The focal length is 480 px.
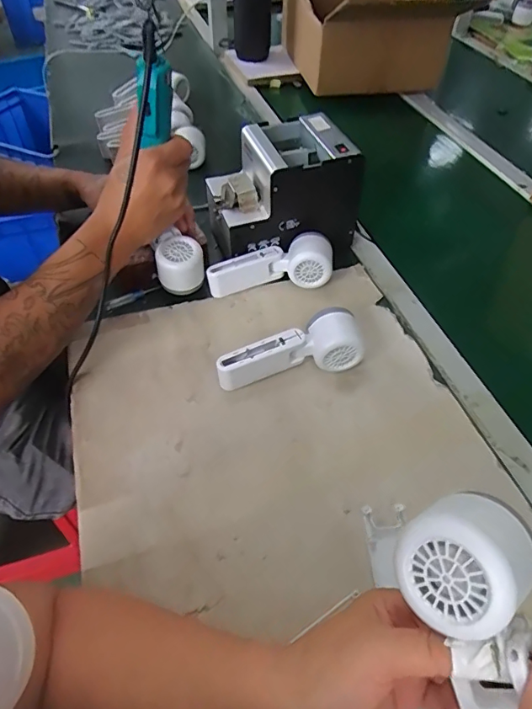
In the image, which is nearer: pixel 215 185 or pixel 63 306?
pixel 63 306

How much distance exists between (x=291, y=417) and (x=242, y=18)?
3.295ft

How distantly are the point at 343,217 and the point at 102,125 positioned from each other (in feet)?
1.702

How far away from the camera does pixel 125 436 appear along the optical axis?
0.495 m

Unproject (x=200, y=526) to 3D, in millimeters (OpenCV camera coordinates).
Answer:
(-59, 155, 431)

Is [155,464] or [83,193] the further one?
[83,193]

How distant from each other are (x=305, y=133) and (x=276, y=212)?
0.138 metres

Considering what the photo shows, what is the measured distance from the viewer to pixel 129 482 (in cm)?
46.0

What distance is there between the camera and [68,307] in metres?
0.487

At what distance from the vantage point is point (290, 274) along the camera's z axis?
24.59 inches

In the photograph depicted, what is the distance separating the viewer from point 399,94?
1.018 meters

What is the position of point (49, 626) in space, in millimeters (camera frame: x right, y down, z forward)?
(-138, 173, 304)

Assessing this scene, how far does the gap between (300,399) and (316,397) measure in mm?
18

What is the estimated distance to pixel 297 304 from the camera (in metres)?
0.627

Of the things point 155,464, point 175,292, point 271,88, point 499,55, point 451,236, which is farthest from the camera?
point 451,236

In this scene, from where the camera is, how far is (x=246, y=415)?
50.7 centimetres

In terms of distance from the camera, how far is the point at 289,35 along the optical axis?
1.096m

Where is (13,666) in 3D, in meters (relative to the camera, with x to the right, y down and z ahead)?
(-0.139, 0.172, 0.263)

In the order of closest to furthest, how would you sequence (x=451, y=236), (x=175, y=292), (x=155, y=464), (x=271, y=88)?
(x=155, y=464), (x=175, y=292), (x=271, y=88), (x=451, y=236)

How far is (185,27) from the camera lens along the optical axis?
126.8cm

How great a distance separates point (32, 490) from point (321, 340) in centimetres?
42.2

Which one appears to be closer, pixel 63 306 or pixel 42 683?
pixel 42 683

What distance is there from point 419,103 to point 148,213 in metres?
0.810
